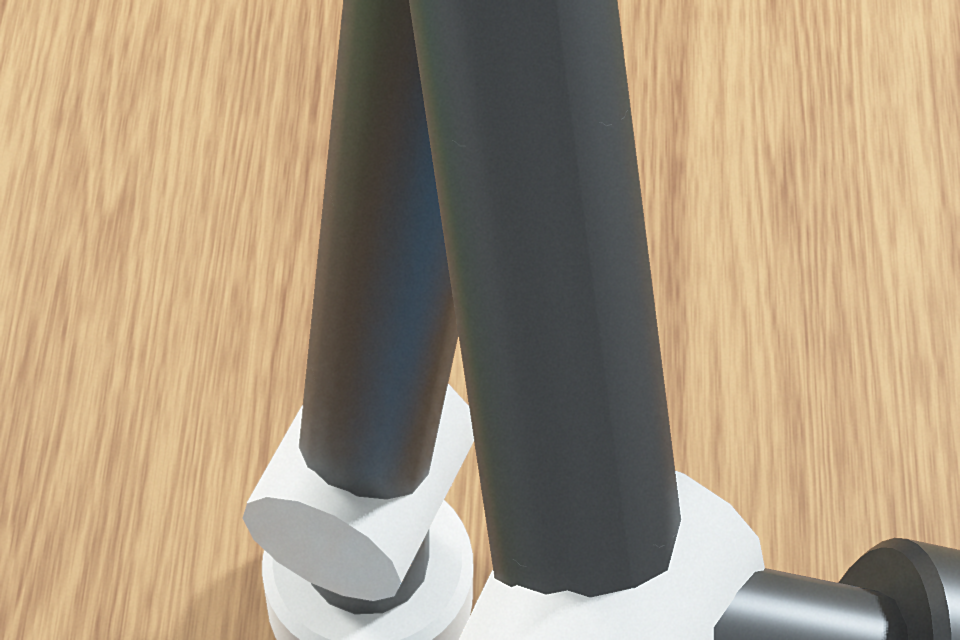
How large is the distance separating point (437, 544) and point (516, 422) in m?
0.34

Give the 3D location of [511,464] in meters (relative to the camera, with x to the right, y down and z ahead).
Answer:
(0.007, 0.032, 0.501)

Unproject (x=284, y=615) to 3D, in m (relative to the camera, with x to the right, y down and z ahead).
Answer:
(-0.071, 0.108, 0.817)

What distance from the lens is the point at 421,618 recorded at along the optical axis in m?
0.81

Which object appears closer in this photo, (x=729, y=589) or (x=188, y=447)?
(x=729, y=589)

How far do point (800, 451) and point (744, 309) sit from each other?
0.07 meters

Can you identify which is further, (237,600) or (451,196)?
(237,600)

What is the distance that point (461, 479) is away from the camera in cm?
88.7

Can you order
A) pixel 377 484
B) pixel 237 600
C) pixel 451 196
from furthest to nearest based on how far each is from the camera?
1. pixel 237 600
2. pixel 377 484
3. pixel 451 196

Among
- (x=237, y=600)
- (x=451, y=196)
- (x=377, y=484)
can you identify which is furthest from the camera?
(x=237, y=600)

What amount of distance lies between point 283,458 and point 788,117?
0.34 metres

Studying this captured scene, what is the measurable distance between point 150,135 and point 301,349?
0.430 feet

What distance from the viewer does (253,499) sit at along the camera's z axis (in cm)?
75.1

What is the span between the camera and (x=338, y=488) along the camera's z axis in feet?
2.42

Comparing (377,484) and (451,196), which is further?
(377,484)

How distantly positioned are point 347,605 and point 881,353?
256 millimetres

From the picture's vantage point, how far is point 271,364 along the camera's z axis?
0.92m

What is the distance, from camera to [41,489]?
88.2 cm

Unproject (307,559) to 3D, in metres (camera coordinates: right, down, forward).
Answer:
(-0.059, 0.082, 0.769)

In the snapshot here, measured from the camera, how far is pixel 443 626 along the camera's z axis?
817mm

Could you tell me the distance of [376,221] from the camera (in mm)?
600

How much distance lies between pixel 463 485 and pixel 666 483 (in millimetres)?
380

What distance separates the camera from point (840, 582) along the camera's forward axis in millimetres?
574
